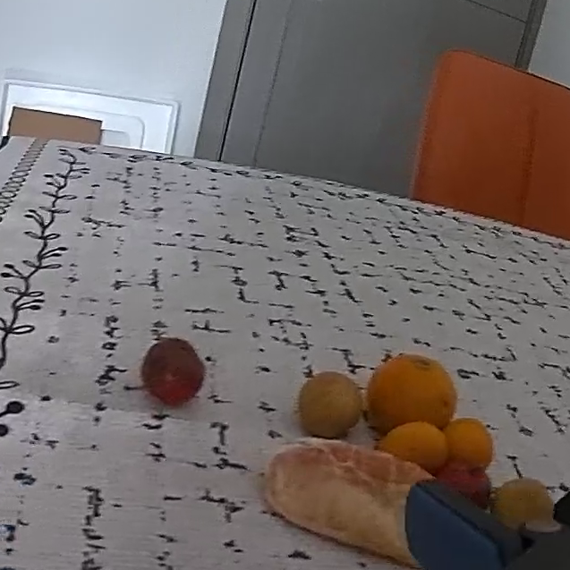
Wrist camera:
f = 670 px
Input: If a cursor moved straight across the picture from left to right, would it pass the red fruit at (172, 370) before the small orange at (470, 443)?
Output: yes
Input: After a quarter turn clockwise, is the small orange at (470, 443) above or below the red fruit at (172, 370)?
Output: below
